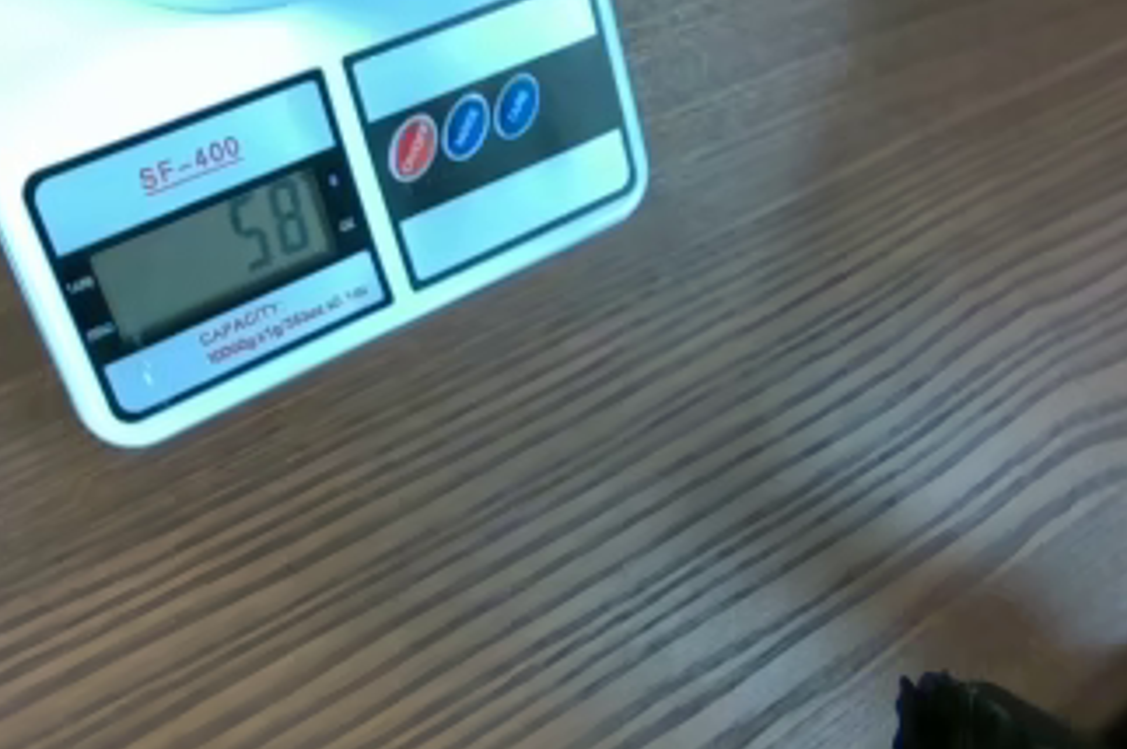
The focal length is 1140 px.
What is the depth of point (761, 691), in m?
0.33
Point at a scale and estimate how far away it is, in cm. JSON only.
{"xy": [285, 152], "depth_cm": 24.3}
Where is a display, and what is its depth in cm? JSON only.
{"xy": [183, 267], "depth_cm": 23.7}
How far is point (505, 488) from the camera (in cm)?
29.4
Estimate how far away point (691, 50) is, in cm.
30.9
